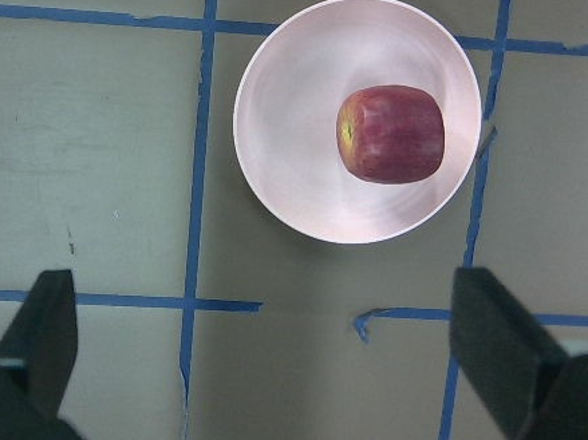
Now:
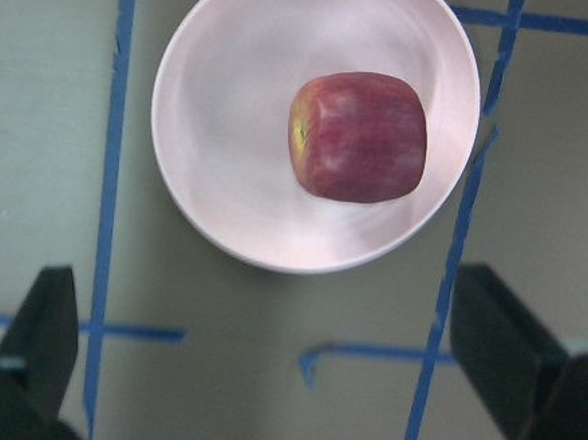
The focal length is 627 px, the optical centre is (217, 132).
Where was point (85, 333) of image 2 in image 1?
[179, 308]
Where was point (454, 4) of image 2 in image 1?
[455, 34]
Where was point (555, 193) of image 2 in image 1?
[547, 177]
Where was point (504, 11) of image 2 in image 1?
[493, 38]
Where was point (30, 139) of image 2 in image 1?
[135, 152]
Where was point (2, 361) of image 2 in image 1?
on the gripper
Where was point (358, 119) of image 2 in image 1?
[392, 116]
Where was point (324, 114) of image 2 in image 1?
[366, 114]
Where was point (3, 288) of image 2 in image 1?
[112, 275]
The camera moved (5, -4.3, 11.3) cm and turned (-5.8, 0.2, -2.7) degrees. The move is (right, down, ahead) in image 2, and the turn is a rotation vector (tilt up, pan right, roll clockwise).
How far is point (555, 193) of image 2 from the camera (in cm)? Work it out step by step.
Match in image 1: (547, 177)
Lens distortion: small
Corrected for the turn = (547, 177) rotated by (5.8, -0.2, 2.7) degrees = (542, 129)
Disparity in y = 129 − 193 = -64 px
Pixels from centre = 129 − 132 = -3 px
Depth = (focal length × move down − pixels from centre × move ahead) / disparity = (627 × (-4.3) − (-3) × 11.3) / (-64) = (-2696.1 − (-33.9)) / (-64) = -2662.2 / (-64) = 41.6 cm
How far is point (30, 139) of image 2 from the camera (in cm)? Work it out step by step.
Match in image 1: (135, 152)
Lens distortion: small
Corrected for the turn = (135, 152) rotated by (5.8, -0.2, 2.7) degrees = (133, 85)
Disparity in x = 133 − 30 = 103 px
Pixels from centre = 133 − 217 = -84 px
Depth = (focal length × move right − pixels from centre × move ahead) / disparity = (627 × 5 − (-84) × 11.3) / 103 = (3135 − (-949.2)) / 103 = 4084.2 / 103 = 39.7 cm
